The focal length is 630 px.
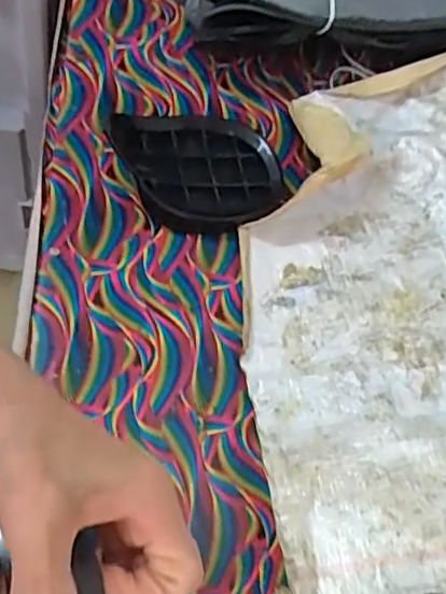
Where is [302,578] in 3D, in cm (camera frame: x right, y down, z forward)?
(4.1, 14.7, 31.9)

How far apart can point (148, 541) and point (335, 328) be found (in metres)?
0.226

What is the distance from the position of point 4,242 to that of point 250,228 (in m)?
0.674

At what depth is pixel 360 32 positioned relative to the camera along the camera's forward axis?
506 mm

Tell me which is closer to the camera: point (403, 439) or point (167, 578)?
point (167, 578)

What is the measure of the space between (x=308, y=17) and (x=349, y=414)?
0.969ft

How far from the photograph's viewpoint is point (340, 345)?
16.52 inches

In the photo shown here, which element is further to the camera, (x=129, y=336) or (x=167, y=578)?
(x=129, y=336)

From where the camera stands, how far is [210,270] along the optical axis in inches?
17.25

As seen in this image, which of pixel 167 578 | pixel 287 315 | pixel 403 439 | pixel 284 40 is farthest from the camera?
pixel 284 40

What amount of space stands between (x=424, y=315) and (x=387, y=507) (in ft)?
0.496

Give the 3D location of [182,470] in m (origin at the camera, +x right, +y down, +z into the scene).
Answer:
(-0.025, 0.105, 0.370)

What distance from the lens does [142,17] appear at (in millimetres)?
528

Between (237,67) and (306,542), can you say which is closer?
(306,542)

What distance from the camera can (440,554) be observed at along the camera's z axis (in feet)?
1.077

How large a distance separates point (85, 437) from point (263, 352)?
193 mm

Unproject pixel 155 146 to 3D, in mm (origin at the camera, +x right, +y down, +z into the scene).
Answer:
(-49, -108, 462)

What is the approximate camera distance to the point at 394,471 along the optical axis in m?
0.362

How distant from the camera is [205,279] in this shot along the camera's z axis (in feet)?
1.426

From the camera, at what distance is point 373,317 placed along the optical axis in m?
0.435

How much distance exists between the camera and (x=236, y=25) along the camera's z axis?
1.589 feet

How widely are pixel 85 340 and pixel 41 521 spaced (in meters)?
0.192

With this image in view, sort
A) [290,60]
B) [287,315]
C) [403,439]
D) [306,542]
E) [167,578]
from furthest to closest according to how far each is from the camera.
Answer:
1. [290,60]
2. [287,315]
3. [403,439]
4. [306,542]
5. [167,578]
